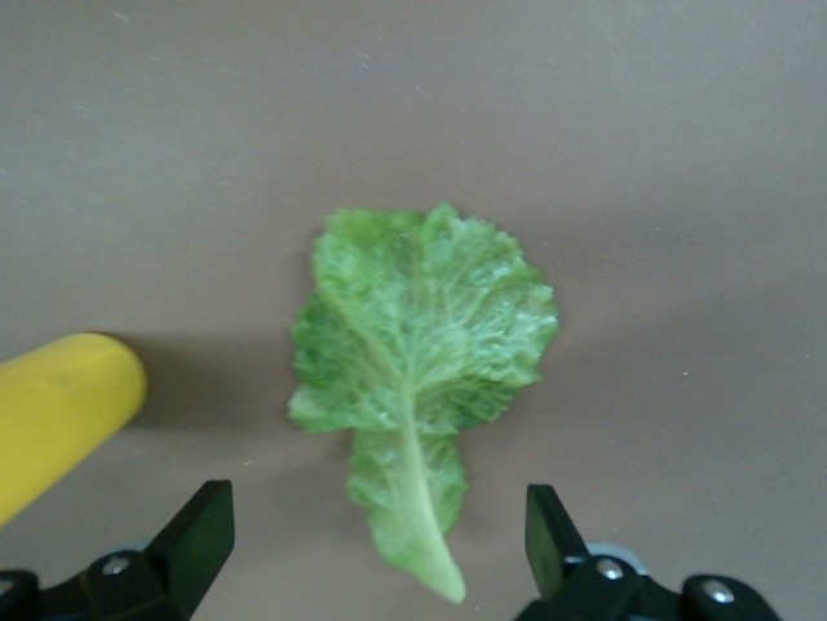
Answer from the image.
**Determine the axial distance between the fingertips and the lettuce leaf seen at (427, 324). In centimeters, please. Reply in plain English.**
Along where the gripper points, the separation between its tips and the lettuce leaf seen at (427, 324) is 5.6 centimeters.

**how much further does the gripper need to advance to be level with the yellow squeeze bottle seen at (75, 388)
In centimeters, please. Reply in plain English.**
Looking down the gripper's axis, the fingertips are behind the yellow squeeze bottle seen at (75, 388) by 2.7 centimeters.

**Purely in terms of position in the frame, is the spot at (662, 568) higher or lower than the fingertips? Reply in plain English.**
The spot at (662, 568) is lower in the frame.

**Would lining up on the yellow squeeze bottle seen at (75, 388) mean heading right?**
No

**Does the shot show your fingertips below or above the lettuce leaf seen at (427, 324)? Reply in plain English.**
In the shot, the fingertips are below the lettuce leaf seen at (427, 324).

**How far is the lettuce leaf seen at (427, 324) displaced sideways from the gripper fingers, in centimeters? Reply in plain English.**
The left/right displacement of the lettuce leaf seen at (427, 324) relative to the tool tip is 1.6 centimeters right.

